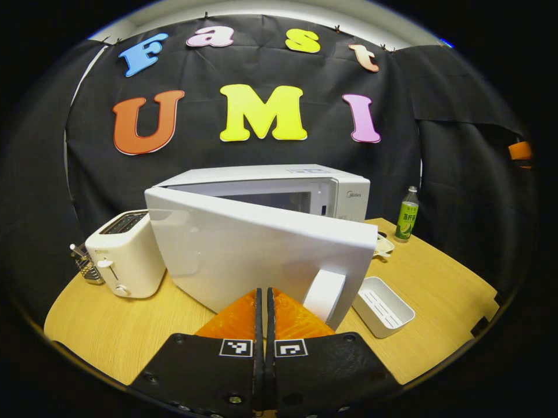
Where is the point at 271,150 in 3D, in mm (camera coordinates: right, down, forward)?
(-26, -251, 672)

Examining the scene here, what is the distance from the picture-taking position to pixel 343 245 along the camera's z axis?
0.118 m

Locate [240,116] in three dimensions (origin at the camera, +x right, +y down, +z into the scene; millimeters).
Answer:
(-140, -394, 604)

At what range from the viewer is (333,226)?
0.130 metres

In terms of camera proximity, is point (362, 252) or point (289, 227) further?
point (289, 227)

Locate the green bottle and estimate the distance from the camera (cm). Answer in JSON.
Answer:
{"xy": [407, 215], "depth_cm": 48.0}

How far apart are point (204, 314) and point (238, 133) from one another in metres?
0.640

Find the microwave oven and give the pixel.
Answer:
[299, 191]

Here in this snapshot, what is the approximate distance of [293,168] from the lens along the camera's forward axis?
43.8 centimetres

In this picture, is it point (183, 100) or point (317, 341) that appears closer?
point (317, 341)

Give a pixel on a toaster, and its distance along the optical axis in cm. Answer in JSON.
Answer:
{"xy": [126, 255], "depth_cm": 23.3}

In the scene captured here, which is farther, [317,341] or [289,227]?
[289,227]

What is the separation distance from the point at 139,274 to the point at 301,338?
33.5cm

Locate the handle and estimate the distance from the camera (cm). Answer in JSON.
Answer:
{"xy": [325, 293], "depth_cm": 11.2}

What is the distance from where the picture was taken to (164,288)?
12.36 inches

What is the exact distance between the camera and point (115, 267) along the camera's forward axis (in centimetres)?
22.1

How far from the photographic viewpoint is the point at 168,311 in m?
0.252

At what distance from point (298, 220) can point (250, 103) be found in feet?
2.197

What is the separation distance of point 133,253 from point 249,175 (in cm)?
27.2

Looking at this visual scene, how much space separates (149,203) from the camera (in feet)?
0.768

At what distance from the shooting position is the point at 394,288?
31.7 cm
